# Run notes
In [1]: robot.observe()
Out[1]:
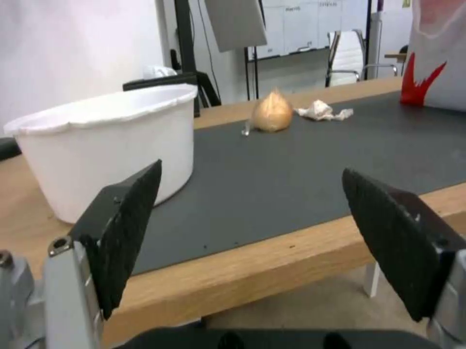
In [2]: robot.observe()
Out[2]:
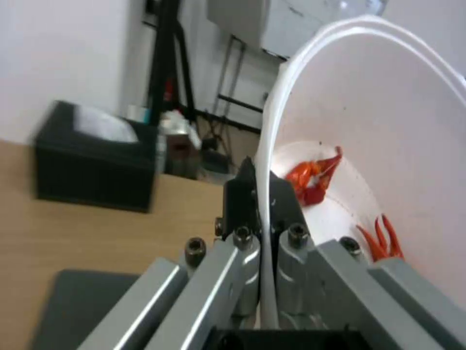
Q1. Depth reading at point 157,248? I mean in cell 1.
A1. 232 millimetres.

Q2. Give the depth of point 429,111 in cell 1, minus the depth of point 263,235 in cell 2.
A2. 362 millimetres.

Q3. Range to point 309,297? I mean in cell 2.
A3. 92 millimetres.

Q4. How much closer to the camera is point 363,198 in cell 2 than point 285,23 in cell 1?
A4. 2506 millimetres.

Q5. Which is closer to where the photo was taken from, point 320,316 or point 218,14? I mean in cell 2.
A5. Point 320,316.

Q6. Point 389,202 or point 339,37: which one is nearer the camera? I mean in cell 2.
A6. Point 339,37.

